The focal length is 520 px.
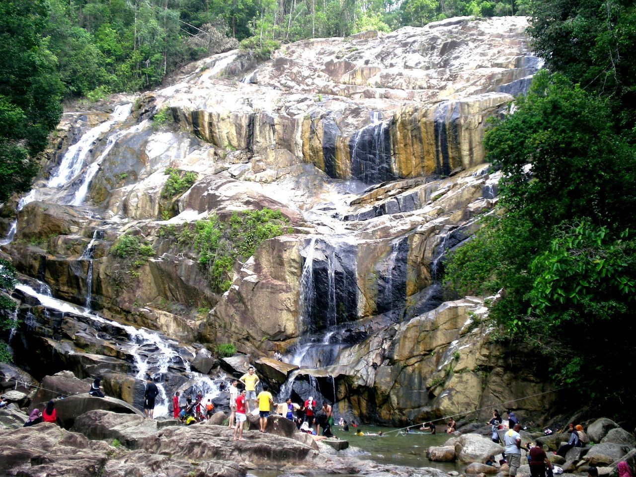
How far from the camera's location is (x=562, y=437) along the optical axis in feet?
47.7

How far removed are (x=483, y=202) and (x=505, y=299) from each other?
31.1ft

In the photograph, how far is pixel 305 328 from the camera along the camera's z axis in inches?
982

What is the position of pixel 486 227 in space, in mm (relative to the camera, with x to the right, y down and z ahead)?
(5956, -395, 18469)

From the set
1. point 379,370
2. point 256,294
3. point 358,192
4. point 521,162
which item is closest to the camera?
point 521,162

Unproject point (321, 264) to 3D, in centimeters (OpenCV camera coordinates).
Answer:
(16, 126, 2530)

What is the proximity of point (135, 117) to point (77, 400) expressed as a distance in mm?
31395

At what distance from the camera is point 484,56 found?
4000cm

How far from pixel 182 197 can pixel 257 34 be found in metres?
25.6

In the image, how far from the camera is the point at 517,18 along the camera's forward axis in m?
45.4

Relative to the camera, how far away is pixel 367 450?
14.9 m

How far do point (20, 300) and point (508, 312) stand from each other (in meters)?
21.1

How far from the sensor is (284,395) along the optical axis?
21.1m

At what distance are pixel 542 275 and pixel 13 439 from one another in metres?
11.7

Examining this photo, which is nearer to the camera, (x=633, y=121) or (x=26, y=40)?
(x=633, y=121)

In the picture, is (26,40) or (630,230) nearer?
(630,230)

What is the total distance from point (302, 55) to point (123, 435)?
136 feet

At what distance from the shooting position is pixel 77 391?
1658 centimetres

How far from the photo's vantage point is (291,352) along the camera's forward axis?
80.0 feet

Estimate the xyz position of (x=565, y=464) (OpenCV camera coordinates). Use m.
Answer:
(5.78, 5.27, 12.20)

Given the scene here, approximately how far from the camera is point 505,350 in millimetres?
18672

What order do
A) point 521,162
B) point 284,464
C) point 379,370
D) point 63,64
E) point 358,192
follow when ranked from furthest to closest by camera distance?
point 63,64 > point 358,192 > point 379,370 > point 521,162 > point 284,464

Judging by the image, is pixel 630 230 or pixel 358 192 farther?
pixel 358 192
